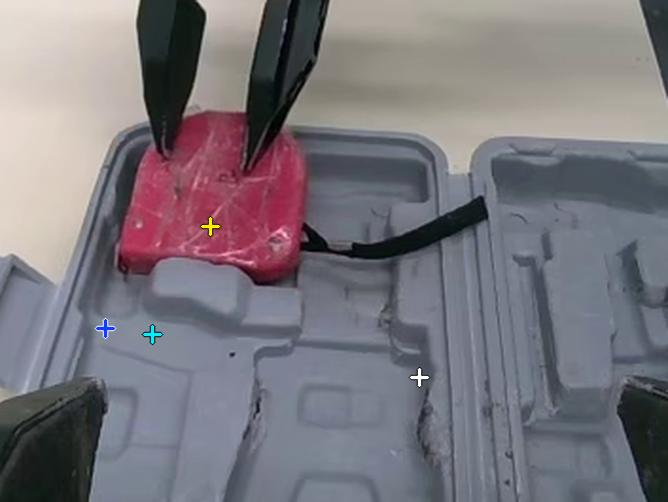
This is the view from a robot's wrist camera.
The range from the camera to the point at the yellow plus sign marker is 242 millimeters.
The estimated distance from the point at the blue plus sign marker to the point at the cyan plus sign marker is 16 millimeters.
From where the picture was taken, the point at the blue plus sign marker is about 231 millimeters away.
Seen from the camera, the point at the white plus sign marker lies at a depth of 224 millimeters.
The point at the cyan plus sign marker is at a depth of 229 millimeters.
